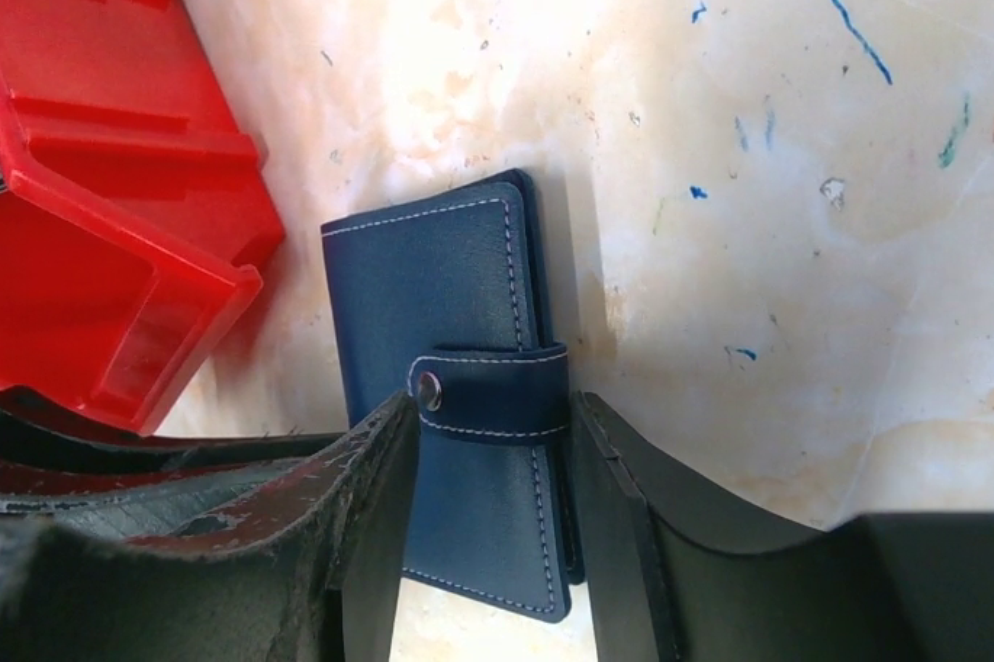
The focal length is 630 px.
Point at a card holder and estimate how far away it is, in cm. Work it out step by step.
Pixel: (434, 262)
Edges: (425, 199), (496, 605)
Apparent size = √((496 - 425)² + (605 - 199)²) = 412 px
Real size ≈ 10.5 cm
Distance = focal length · real size / apparent size = 630 · 10.5 / 412 = 16.1 cm
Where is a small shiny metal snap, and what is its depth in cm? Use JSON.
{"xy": [430, 385], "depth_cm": 15.5}
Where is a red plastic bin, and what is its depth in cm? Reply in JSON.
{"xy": [96, 278], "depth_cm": 26.9}
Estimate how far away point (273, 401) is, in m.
0.244
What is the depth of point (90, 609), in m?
0.038
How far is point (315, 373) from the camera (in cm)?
22.4
